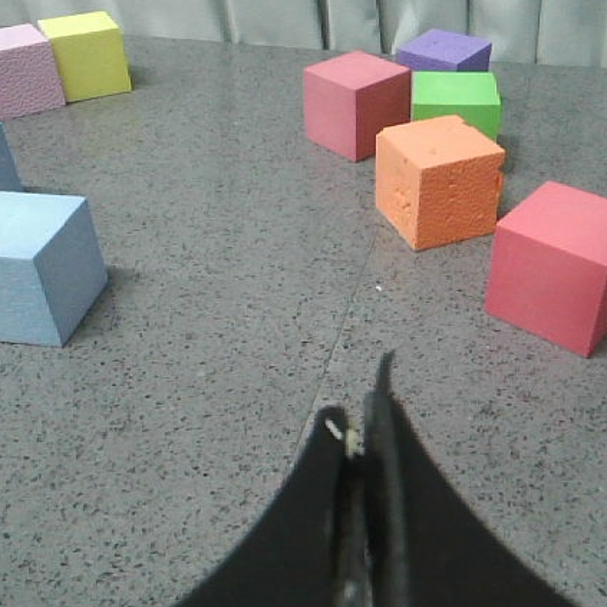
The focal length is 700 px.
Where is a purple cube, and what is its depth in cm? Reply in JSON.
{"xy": [446, 52], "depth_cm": 58.0}
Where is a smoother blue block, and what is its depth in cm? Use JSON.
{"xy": [19, 271], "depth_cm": 35.5}
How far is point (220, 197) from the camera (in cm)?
51.0
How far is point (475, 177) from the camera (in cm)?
43.6
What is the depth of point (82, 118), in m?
0.624
